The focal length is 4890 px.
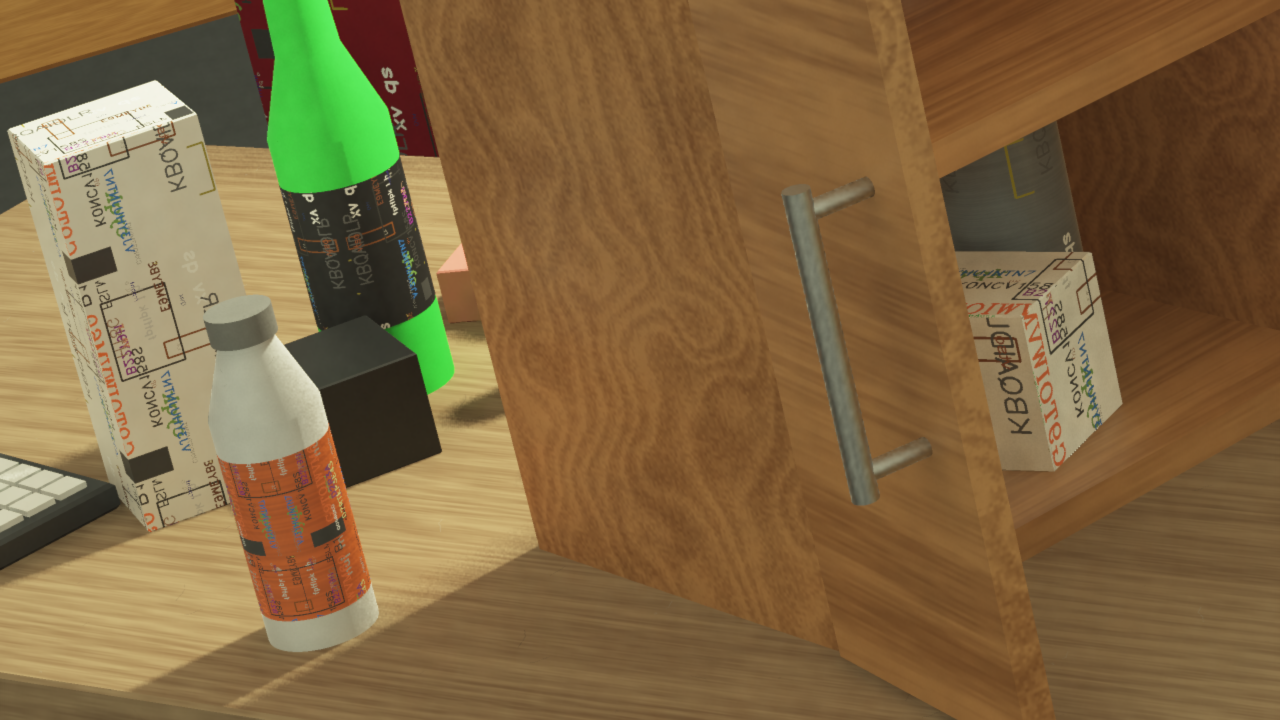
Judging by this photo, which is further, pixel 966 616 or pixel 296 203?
pixel 296 203

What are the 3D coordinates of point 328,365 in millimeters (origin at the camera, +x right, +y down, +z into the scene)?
(-147, 3, 2300)

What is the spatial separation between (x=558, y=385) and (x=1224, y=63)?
12.74 inches

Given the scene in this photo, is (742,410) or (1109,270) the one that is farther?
(1109,270)

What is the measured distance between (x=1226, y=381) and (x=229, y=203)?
0.762 metres

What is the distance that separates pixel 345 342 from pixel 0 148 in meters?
3.741

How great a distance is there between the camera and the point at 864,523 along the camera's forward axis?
1.931 metres

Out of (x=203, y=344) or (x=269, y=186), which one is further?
(x=269, y=186)

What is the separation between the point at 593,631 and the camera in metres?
2.084

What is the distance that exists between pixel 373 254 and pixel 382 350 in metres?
0.067

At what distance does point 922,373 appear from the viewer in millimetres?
1836

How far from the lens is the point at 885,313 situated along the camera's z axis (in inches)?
72.62

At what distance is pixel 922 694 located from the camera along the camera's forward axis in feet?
6.373

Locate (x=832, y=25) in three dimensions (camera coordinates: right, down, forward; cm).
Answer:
(7.1, -12.3, 179.4)

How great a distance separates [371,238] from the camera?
2.348 metres

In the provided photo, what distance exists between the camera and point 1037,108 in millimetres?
2013

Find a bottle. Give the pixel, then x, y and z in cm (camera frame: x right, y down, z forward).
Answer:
(284, 484), at (-15.3, 5.4, 210.2)

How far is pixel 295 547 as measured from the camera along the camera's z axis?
2112 millimetres
